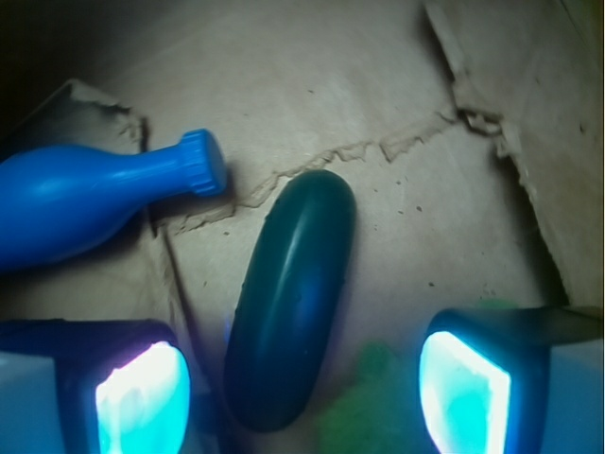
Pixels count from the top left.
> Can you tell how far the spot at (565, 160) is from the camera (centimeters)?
8.3 cm
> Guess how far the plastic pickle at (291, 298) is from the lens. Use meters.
0.075 m
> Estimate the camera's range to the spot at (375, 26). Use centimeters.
9.6 cm
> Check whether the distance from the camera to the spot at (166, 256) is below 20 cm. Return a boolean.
true
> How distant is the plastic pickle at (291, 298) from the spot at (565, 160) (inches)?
3.5 in
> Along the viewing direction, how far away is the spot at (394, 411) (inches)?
3.5 in
